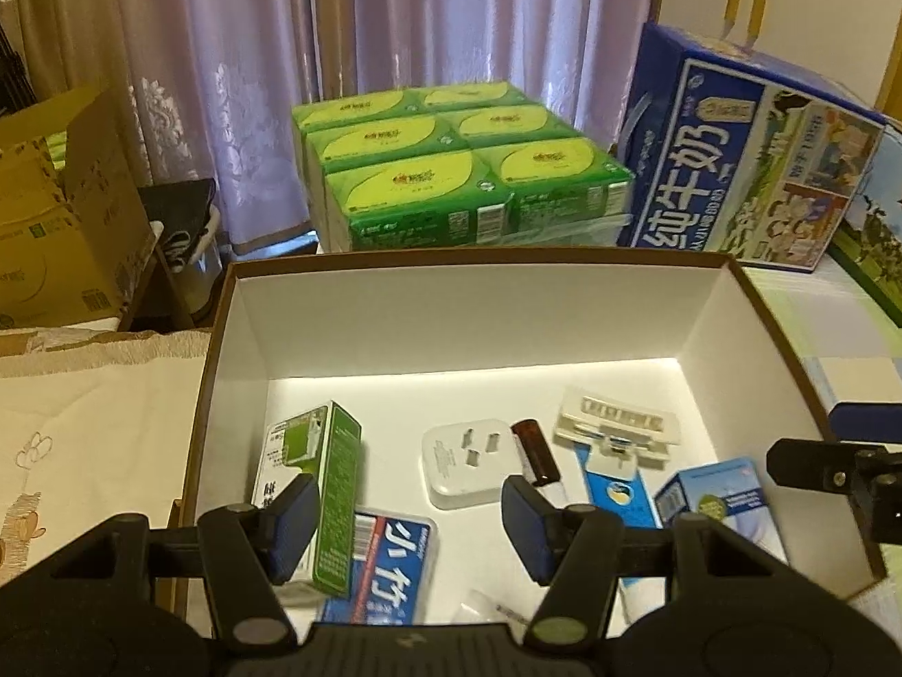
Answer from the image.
In this picture, how far from the camera is the blue packet? -> 0.266 metres
In this picture, how far from the camera is the white plug adapter? -> 0.307 metres
In this picture, how far from the camera is the green carton? -> 0.270 metres
How much jaw opening does the white plug adapter require? -> 0.061 metres
